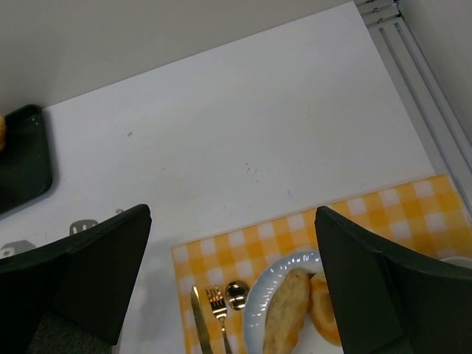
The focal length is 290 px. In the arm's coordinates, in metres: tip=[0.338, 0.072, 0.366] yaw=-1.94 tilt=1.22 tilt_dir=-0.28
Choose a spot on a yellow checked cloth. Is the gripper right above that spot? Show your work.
Yellow checked cloth: at (422, 215)
Going straight down, the gripper lands at: (291, 253)
Gap right in the image ≈ 0.194 m
Gap up in the image ≈ 0.054 m
Image right, in the arm's axes = (cos(yaw), sin(yaw)) = (cos(-1.94), sin(-1.94)) = (-0.361, -0.933)
Image up, in the arm's axes = (-sin(yaw), cos(yaw)) = (0.933, -0.361)
Move = gap right * image right + gap up * image up = 0.194 * (-0.361, -0.933) + 0.054 * (0.933, -0.361) = (-0.020, -0.200) m
Target = tip + move = (0.338, 0.072) + (-0.020, -0.200) = (0.318, -0.128) m
Distance to move = sqrt((-0.020)^2 + (-0.200)^2) = 0.201 m
Lined up (within 0.02 m)? 0.201 >= 0.02, so no
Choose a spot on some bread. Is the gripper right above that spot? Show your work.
Bread: at (287, 309)
Going straight down, the gripper lands at: (291, 253)
Gap right in the image ≈ -0.005 m
Gap up in the image ≈ -0.073 m
Image right, in the arm's axes = (cos(yaw), sin(yaw)) = (cos(-1.94), sin(-1.94)) = (-0.361, -0.933)
Image up, in the arm's axes = (-sin(yaw), cos(yaw)) = (0.933, -0.361)
Move = gap right * image right + gap up * image up = -0.005 * (-0.361, -0.933) + (-0.073) * (0.933, -0.361) = (-0.066, 0.031) m
Target = tip + move = (0.338, 0.072) + (-0.066, 0.031) = (0.272, 0.103) m
Distance to move = sqrt((-0.066)^2 + 0.031^2) = 0.073 m
Lined up (within 0.02 m)? 0.073 >= 0.02, so no
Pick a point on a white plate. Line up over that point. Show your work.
White plate: at (312, 342)
Going straight down, the gripper lands at: (291, 253)
Gap right in the image ≈ 0.021 m
Gap up in the image ≈ -0.123 m
Image right, in the arm's axes = (cos(yaw), sin(yaw)) = (cos(-1.94), sin(-1.94)) = (-0.361, -0.933)
Image up, in the arm's axes = (-sin(yaw), cos(yaw)) = (0.933, -0.361)
Move = gap right * image right + gap up * image up = 0.021 * (-0.361, -0.933) + (-0.123) * (0.933, -0.361) = (-0.122, 0.025) m
Target = tip + move = (0.338, 0.072) + (-0.122, 0.025) = (0.216, 0.097) m
Distance to move = sqrt((-0.122)^2 + 0.025^2) = 0.125 m
Lined up already (within 0.02 m)? 0.125 >= 0.02, so no
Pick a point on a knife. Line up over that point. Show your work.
Knife: at (203, 338)
Going straight down, the gripper lands at: (291, 253)
Gap right in the image ≈ -0.145 m
Gap up in the image ≈ -0.126 m
Image right, in the arm's axes = (cos(yaw), sin(yaw)) = (cos(-1.94), sin(-1.94)) = (-0.361, -0.933)
Image up, in the arm's axes = (-sin(yaw), cos(yaw)) = (0.933, -0.361)
Move = gap right * image right + gap up * image up = -0.145 * (-0.361, -0.933) + (-0.126) * (0.933, -0.361) = (-0.065, 0.181) m
Target = tip + move = (0.338, 0.072) + (-0.065, 0.181) = (0.273, 0.253) m
Distance to move = sqrt((-0.065)^2 + 0.181^2) = 0.192 m
Lined up already (within 0.02 m)? 0.192 >= 0.02, so no
